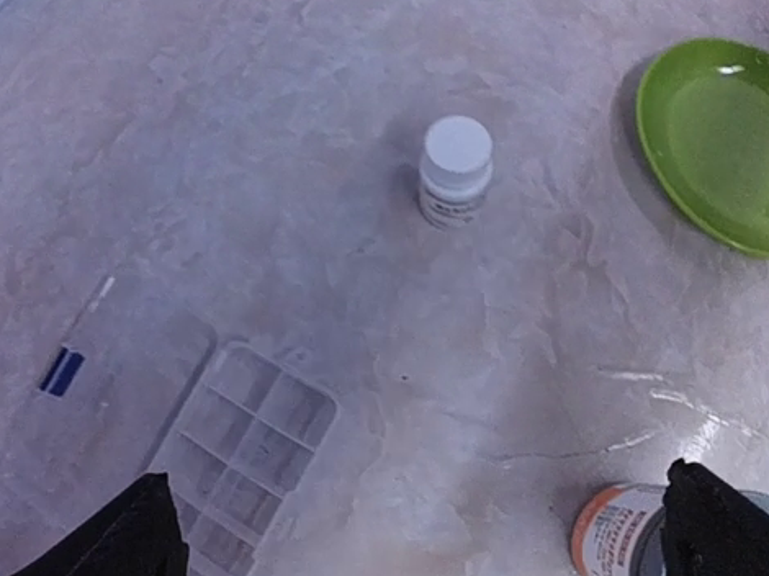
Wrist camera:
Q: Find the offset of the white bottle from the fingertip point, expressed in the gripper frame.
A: right by 1.8 centimeters; up by 0.8 centimeters; forward by 17.1 centimeters
